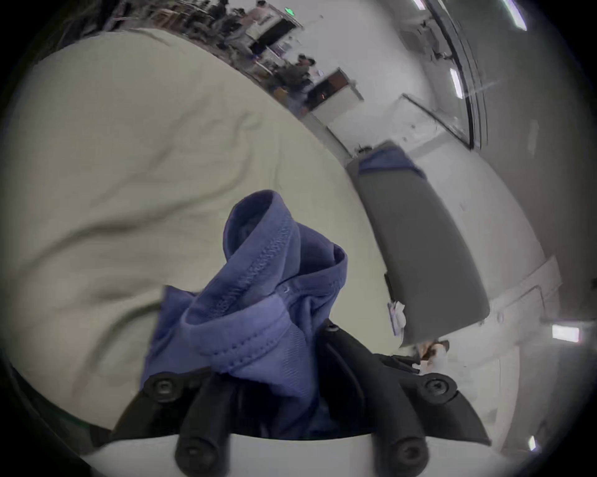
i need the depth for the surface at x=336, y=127 About 6.39 m.
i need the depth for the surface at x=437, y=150 About 5.55 m.
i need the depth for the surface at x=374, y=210 About 1.11 m.
